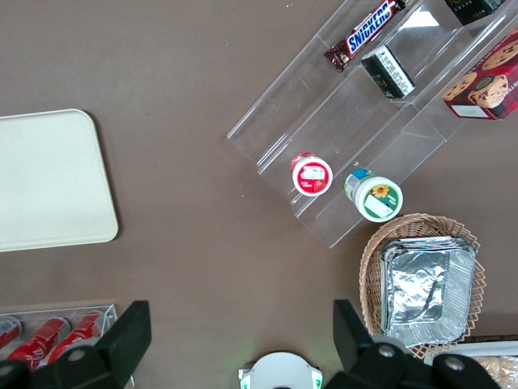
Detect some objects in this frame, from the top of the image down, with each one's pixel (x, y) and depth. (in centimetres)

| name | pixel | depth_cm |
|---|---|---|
| chocolate bar | [342, 52] | 50.7 |
| chocolate bar | [380, 63] | 42.0 |
| red cookie box | [490, 90] | 34.4 |
| clear plastic organizer | [344, 118] | 55.6 |
| white lidded cup | [312, 176] | 43.4 |
| white tray | [54, 190] | 61.6 |
| white lidded cup | [378, 198] | 37.7 |
| wicker basket | [410, 225] | 59.1 |
| foil-wrapped package | [426, 282] | 59.4 |
| clear plastic organizer | [31, 322] | 69.6 |
| red soda can | [91, 326] | 63.9 |
| red soda can | [36, 347] | 59.1 |

